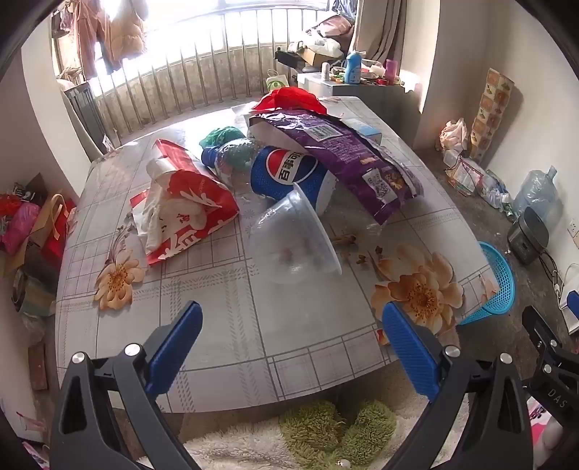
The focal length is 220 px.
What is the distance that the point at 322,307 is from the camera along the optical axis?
0.191 m

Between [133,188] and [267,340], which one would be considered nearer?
[267,340]

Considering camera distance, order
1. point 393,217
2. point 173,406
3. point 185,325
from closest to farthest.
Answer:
point 185,325 < point 173,406 < point 393,217

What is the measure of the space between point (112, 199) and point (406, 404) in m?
0.513

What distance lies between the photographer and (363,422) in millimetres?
147

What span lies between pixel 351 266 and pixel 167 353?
7.18 inches

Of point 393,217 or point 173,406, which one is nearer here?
point 173,406

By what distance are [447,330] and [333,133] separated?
230mm

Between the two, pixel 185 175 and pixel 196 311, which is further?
pixel 185 175

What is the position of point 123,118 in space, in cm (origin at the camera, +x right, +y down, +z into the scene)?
(-175.5, -133.4, 158.4)

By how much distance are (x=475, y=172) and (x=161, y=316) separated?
156.6 cm

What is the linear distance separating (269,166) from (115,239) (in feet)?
0.786

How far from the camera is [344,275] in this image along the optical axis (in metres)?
0.209

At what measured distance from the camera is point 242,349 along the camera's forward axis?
16.9 centimetres

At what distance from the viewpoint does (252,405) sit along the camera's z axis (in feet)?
0.468

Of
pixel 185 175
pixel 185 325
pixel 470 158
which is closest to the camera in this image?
pixel 185 325

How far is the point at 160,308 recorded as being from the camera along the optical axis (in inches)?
7.52

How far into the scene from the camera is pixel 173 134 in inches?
16.37

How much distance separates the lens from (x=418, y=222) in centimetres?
24.8

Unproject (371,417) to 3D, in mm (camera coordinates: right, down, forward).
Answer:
(75, 160, 148)

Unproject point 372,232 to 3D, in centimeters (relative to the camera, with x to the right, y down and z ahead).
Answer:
(9.3, -1.3, 24.0)

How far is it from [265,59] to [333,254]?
2397 mm

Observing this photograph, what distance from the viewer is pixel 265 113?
23.2 cm
